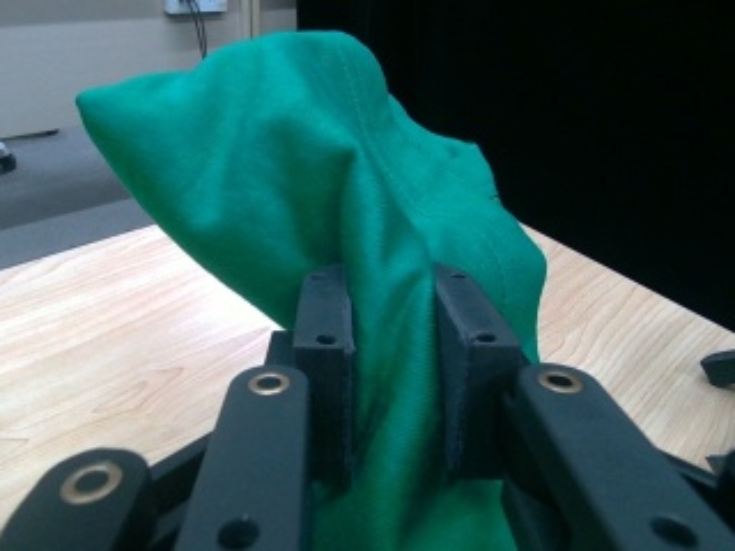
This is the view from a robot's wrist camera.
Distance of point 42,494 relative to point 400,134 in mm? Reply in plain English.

From point 400,134 to point 42,494 it is 116 mm.

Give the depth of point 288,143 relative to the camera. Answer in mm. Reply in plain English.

From where the picture was taken, point 288,143 is about 98 mm away.

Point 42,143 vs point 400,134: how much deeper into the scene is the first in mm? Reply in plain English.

With point 400,134 set to zero depth, point 42,143 sits at 1691 mm.

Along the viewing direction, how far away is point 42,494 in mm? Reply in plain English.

The estimated depth of point 42,494 from the camera is 52 mm.

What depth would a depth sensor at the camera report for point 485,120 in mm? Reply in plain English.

The distance from the camera to point 485,120 comes out to 1349 mm.

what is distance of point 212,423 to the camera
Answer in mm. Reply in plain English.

Point 212,423 is at a depth of 303 mm.

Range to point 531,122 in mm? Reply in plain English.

The range from the camera to point 531,122 is 1241 mm.

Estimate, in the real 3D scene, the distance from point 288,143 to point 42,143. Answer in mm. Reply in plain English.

Measured point to point, point 288,143 and point 42,143 are 2189 mm apart.

